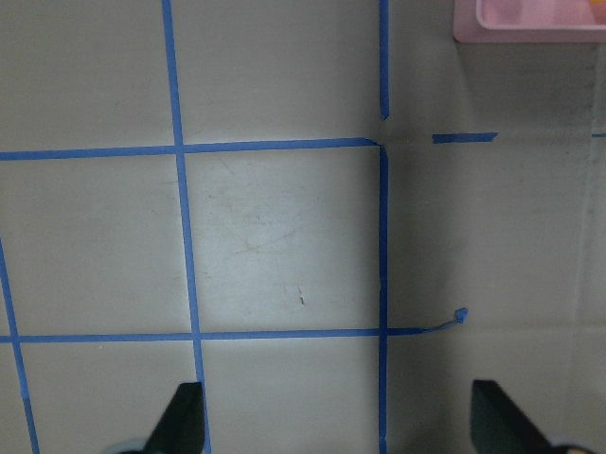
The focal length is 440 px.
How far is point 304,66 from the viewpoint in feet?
1.615

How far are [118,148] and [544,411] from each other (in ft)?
2.090

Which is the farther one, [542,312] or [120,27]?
[542,312]

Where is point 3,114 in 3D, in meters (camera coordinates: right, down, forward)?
(-0.357, -0.131, 0.512)

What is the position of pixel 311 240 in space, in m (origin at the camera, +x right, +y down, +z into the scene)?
(0.006, 0.018, 0.535)

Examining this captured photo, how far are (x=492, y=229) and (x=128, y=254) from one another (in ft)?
1.467

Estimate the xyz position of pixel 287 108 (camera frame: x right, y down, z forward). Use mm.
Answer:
(-23, -136, 503)

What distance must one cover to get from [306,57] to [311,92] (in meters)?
0.038

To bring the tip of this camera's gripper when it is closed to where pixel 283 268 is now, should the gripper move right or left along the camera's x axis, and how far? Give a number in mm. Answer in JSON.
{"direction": "left", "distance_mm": 41}

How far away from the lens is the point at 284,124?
0.507 meters

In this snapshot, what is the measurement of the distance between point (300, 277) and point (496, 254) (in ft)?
0.790

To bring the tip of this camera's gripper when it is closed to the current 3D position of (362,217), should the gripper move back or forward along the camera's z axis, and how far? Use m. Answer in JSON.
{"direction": "forward", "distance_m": 0.367}

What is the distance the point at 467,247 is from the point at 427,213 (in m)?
0.065

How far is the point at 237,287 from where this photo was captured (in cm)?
55.0

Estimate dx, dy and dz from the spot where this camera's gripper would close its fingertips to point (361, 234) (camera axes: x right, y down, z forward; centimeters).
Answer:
(5.4, -4.9, 37.1)

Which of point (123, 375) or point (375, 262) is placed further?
point (123, 375)

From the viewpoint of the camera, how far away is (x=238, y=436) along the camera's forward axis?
596 mm

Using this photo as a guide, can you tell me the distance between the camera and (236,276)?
1.796ft

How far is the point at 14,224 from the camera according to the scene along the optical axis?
0.540 meters

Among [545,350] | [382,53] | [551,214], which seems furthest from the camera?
[545,350]

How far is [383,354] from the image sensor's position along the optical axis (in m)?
0.564

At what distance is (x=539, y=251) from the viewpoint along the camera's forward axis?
53.1cm

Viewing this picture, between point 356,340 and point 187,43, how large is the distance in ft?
1.339

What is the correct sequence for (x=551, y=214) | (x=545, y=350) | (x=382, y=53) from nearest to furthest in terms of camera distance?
(x=382, y=53) → (x=551, y=214) → (x=545, y=350)

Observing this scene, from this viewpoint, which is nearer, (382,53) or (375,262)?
(382,53)

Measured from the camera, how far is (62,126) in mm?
513

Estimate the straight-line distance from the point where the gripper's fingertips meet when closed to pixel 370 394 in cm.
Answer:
45.3
